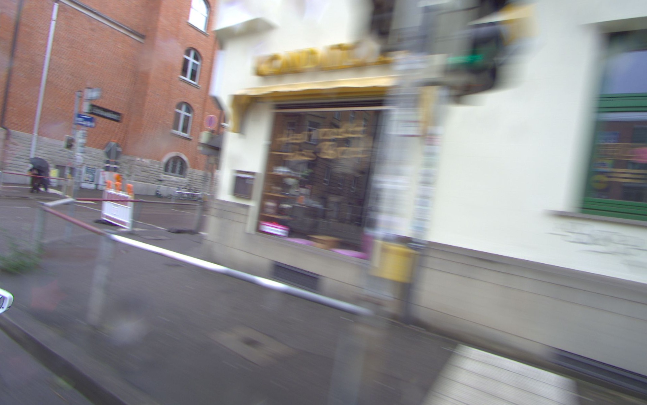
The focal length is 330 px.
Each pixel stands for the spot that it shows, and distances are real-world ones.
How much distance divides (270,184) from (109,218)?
7.17 meters

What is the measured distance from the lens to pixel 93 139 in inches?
913

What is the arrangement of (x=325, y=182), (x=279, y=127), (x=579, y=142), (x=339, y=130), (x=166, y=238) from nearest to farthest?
(x=579, y=142) < (x=339, y=130) < (x=279, y=127) < (x=166, y=238) < (x=325, y=182)

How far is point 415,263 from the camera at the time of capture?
13.4 feet

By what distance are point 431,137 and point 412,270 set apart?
157 centimetres

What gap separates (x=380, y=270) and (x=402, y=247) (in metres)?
2.60

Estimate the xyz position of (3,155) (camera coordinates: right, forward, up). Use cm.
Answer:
(-1887, 1952, 318)

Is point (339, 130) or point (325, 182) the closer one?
point (339, 130)

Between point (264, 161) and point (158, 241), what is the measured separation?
432 cm

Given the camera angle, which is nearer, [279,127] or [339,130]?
[339,130]

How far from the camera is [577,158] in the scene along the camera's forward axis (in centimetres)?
350

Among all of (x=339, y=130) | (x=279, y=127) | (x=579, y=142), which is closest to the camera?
(x=579, y=142)

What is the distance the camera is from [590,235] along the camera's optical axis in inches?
130

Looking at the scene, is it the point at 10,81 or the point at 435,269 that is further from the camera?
the point at 10,81

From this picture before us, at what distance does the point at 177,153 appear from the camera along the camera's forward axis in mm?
26666

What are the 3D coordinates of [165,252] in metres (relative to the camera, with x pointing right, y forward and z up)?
(-3.42, 7.15, -0.84)

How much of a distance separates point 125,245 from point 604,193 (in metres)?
10.8

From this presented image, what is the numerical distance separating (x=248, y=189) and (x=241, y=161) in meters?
0.58

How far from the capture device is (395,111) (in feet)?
6.26

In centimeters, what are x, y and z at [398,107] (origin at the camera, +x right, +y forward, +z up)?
(41, 188, 56)

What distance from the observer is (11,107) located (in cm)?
1959

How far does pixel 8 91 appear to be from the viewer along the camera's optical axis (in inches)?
763

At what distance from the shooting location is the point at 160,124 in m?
25.2
